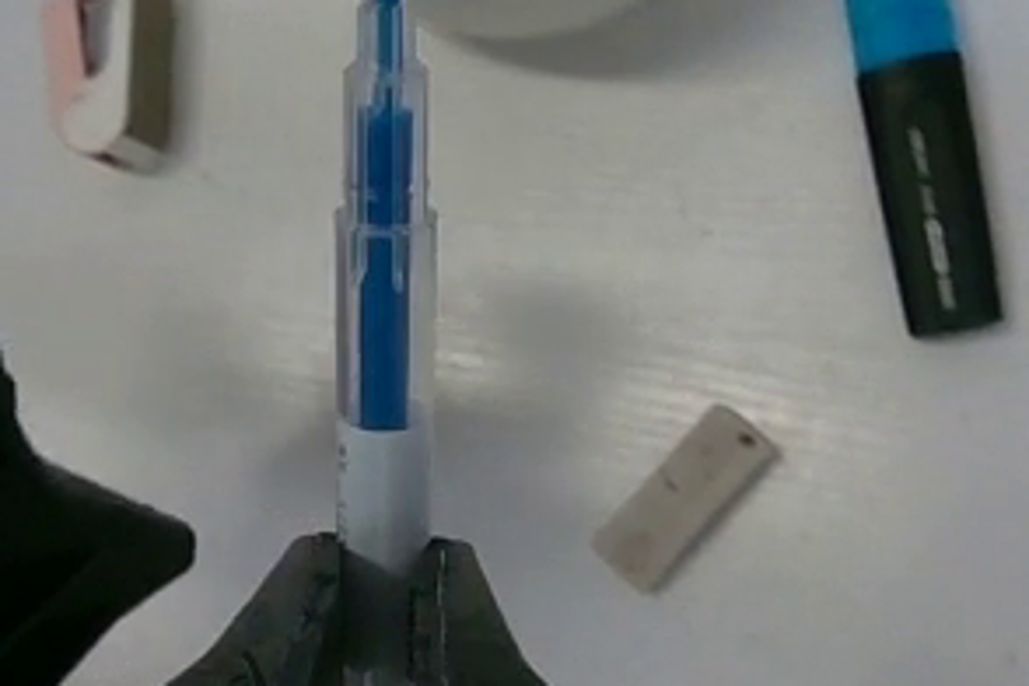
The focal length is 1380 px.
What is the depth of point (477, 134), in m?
0.421
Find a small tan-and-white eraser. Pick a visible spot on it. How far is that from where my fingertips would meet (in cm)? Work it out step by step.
Where the fingertips would meet: at (382, 576), depth ≈ 14.9 cm
Small tan-and-white eraser: at (722, 460), depth ≈ 37.2 cm
Ahead = object depth - fingertip depth = 37.2 - 14.9 = 22.3 cm
Right of the fingertips ≈ 8.3 cm
Down from the fingertips ≈ -0.3 cm
Straight-line distance = sqrt(ahead^2 + right^2 + down^2) = sqrt(22.3^2 + 8.3^2 + (-0.3)^2) = 23.8 cm
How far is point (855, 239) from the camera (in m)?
0.374
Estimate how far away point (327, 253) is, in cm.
43.7
